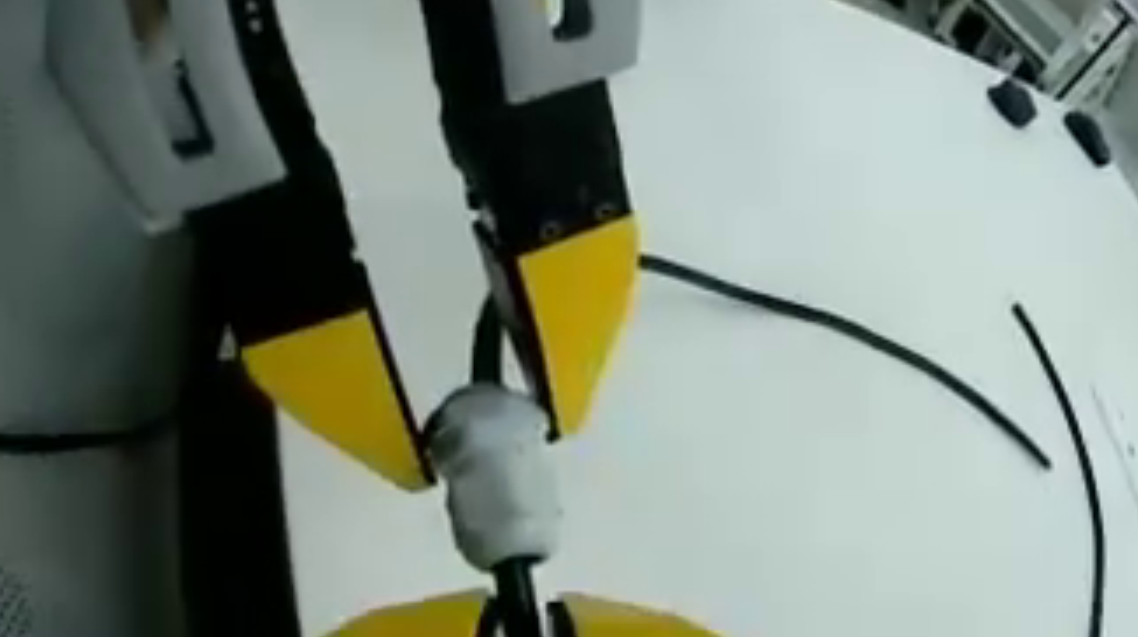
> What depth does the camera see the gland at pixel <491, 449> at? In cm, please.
around 11.9 cm
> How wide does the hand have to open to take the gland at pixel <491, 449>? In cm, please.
around 1.9 cm
